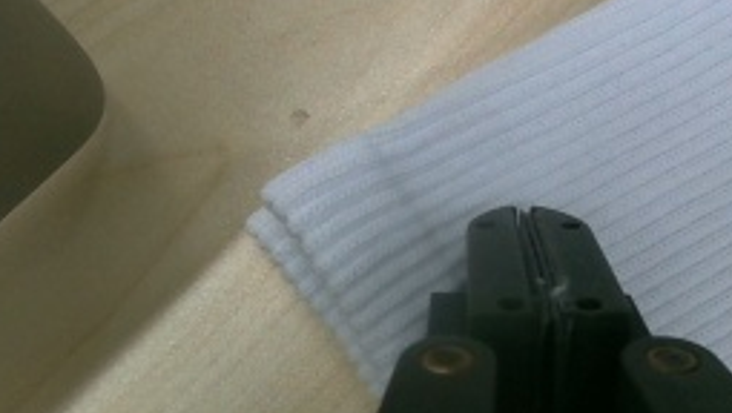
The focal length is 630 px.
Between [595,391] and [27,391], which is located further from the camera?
[27,391]

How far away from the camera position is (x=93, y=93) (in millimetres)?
112

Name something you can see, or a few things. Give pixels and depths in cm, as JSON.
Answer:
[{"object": "white sock", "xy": [719, 150], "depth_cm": 10.8}]

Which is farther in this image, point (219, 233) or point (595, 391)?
point (219, 233)

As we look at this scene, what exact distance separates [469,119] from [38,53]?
0.220 feet

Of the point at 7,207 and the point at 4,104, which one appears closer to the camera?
the point at 4,104

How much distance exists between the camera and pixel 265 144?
0.118m

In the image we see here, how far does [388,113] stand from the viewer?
0.387 ft

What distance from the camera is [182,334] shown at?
0.114 meters

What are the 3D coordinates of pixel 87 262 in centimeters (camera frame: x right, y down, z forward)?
(-4.7, 1.0, 11.6)

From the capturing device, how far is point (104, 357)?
114mm

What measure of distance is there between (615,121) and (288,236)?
0.065 metres

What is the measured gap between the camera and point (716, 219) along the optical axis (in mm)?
109

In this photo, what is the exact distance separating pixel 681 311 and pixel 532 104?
4.7 centimetres

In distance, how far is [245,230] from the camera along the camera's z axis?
0.381ft

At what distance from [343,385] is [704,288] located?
0.220 ft

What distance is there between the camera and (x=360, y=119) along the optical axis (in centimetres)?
11.8

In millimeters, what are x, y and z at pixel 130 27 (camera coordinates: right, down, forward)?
(-42, -32, 121)
